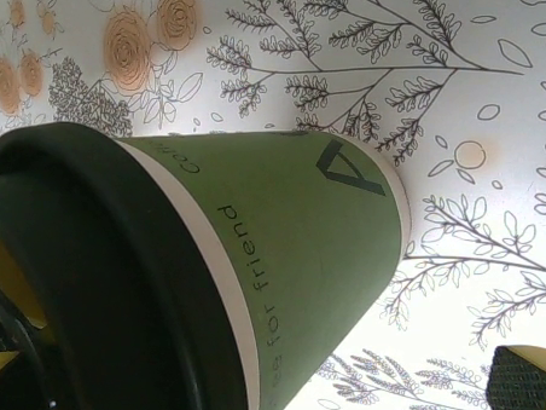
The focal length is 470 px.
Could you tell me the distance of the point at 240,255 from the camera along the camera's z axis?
8.4cm

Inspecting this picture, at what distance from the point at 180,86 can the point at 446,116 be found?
0.123 m

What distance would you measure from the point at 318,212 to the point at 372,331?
0.093 meters

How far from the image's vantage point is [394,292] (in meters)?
0.173

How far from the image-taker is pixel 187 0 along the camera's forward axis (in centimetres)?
20.1

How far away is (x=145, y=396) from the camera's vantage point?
0.070 metres

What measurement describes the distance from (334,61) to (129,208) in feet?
0.374

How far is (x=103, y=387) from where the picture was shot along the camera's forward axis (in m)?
0.067

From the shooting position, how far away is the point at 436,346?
16.8 centimetres

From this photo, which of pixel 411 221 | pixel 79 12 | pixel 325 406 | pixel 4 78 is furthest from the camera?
pixel 4 78

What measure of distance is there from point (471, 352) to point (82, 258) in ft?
0.450

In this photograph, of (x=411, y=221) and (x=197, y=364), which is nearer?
(x=197, y=364)

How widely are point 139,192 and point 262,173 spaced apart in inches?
1.30

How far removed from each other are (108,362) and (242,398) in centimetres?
2.3

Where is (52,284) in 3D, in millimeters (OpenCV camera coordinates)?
(-32, 12, 68)

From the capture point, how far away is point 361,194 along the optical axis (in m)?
0.128

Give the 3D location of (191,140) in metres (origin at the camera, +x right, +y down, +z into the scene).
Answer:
(-0.018, -0.014, 0.104)

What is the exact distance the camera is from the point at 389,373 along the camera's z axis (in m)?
0.183

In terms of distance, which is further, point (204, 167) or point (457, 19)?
point (457, 19)

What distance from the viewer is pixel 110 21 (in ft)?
0.778

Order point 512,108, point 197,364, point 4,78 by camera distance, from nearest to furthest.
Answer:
1. point 197,364
2. point 512,108
3. point 4,78

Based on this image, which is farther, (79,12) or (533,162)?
(79,12)

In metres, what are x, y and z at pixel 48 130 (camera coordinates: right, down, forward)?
(-0.041, -0.014, 0.084)
